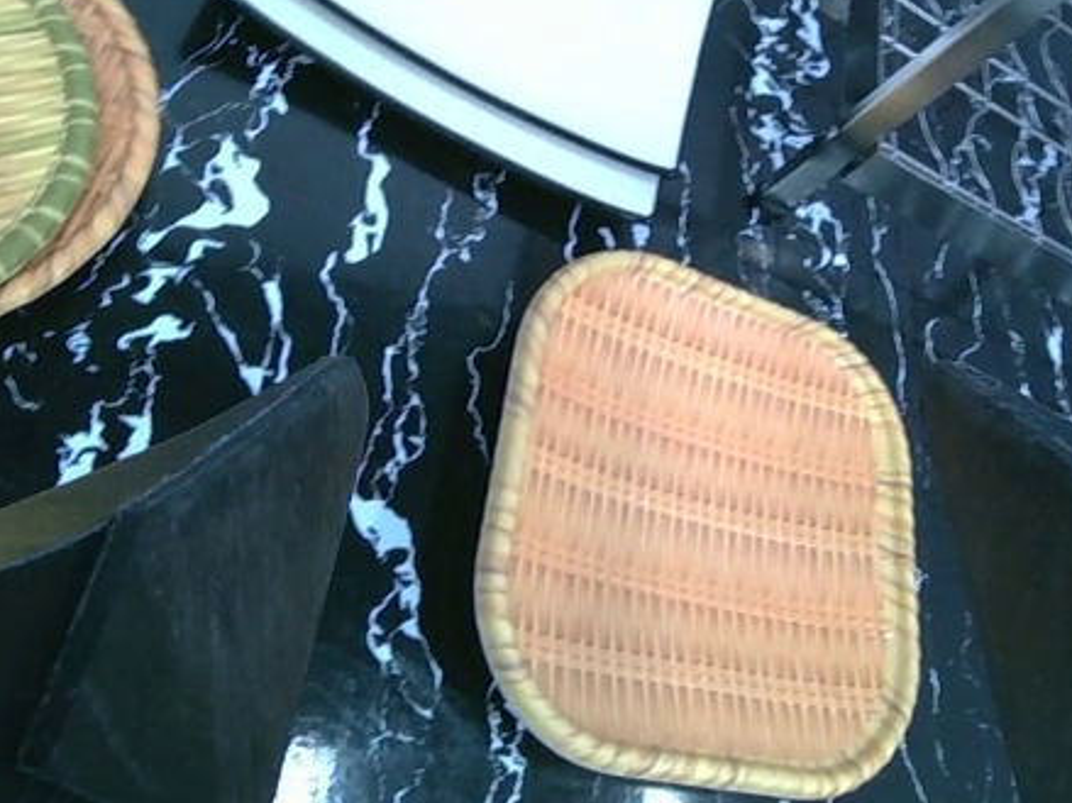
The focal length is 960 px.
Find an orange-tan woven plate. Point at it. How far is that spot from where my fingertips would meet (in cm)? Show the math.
Where the fingertips would meet: pixel (650, 391), depth ≈ 14.9 cm
Orange-tan woven plate: pixel (694, 569), depth ≈ 37.9 cm
Ahead = object depth - fingertip depth = 37.9 - 14.9 = 23.0 cm
Right of the fingertips ≈ 1.5 cm
Down from the fingertips ≈ 10.1 cm
Total distance = sqrt(ahead^2 + right^2 + down^2) = sqrt(23.0^2 + 1.5^2 + 10.1^2) = 25.2 cm
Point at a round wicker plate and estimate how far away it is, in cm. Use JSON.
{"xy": [125, 69], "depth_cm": 34.0}
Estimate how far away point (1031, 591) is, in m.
0.112
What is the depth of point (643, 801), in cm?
35.4
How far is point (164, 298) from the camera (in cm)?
33.7
